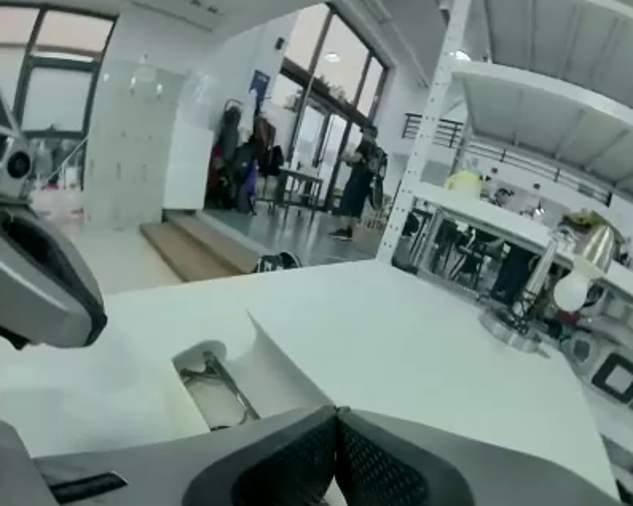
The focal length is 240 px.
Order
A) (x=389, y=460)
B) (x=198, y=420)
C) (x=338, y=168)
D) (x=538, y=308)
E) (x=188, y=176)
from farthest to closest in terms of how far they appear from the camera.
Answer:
(x=338, y=168), (x=188, y=176), (x=538, y=308), (x=198, y=420), (x=389, y=460)

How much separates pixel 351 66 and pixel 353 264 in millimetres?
5889

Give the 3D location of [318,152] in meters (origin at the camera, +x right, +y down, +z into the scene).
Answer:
(0.013, -2.161, 5.084)

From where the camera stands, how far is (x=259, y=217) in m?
3.396

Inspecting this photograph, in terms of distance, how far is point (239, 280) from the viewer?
1.210 feet

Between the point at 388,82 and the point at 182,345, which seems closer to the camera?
the point at 182,345

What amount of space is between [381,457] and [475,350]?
1.266ft

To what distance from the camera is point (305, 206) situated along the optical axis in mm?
4574

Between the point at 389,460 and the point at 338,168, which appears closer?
the point at 389,460

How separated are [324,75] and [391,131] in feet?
7.514

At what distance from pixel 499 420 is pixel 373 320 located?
8.76 inches

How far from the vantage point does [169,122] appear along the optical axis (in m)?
2.424

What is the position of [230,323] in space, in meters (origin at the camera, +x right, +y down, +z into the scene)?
(-0.099, 0.078, 0.262)

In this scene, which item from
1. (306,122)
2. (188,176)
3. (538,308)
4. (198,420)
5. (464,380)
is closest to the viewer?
(198,420)

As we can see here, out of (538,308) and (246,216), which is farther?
(246,216)

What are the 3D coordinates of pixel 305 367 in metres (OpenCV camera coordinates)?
(-0.013, 0.114, 0.223)

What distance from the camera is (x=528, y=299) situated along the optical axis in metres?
0.385

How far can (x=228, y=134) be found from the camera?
9.888ft

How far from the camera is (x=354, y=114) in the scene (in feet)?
17.283

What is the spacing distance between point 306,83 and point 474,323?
16.674 ft

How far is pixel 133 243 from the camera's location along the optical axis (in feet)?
7.467

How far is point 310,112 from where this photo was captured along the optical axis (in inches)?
182.55

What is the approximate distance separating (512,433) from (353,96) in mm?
6217
